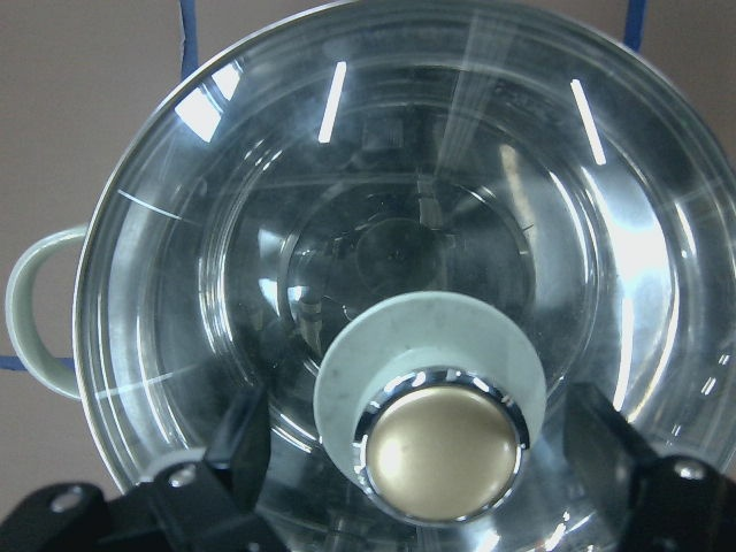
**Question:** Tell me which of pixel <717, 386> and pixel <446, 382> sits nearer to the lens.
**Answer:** Pixel <446, 382>

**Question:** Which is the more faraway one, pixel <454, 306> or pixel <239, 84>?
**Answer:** Pixel <239, 84>

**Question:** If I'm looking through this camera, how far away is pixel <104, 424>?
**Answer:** 19.3 cm

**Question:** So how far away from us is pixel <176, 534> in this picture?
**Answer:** 9.3 cm

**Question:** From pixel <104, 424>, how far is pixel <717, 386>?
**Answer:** 22.0 cm

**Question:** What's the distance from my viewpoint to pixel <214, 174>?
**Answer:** 20.4 cm

